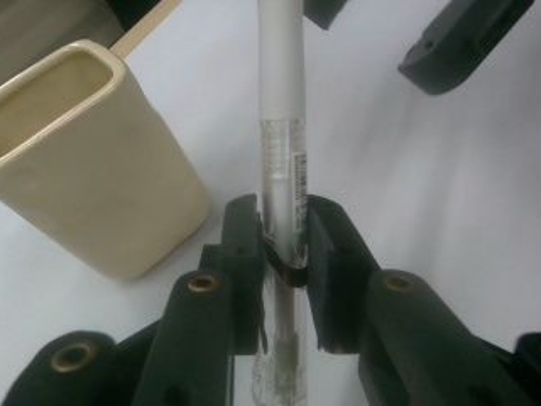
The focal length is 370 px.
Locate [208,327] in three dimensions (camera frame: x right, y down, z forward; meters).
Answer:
(-0.010, 0.020, 0.060)

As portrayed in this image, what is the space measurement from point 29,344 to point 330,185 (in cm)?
20.9

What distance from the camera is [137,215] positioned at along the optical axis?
18.9 centimetres

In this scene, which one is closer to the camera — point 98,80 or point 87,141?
point 87,141

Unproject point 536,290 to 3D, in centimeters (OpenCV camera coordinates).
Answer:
(11.3, 3.7, 16.3)

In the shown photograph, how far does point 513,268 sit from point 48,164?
0.681 feet

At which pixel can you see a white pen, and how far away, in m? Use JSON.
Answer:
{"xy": [284, 110], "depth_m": 0.098}

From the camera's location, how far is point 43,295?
0.771 feet

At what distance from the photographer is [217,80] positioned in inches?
13.35

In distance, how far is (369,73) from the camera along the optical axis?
0.283m

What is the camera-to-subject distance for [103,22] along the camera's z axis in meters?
1.636

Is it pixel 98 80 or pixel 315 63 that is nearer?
pixel 98 80

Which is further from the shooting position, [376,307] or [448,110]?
[448,110]

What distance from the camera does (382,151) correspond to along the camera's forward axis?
0.764 feet

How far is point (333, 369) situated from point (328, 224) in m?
0.101

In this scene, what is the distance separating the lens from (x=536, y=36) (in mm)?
258

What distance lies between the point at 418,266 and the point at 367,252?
0.114m

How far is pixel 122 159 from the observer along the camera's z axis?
16.7 centimetres
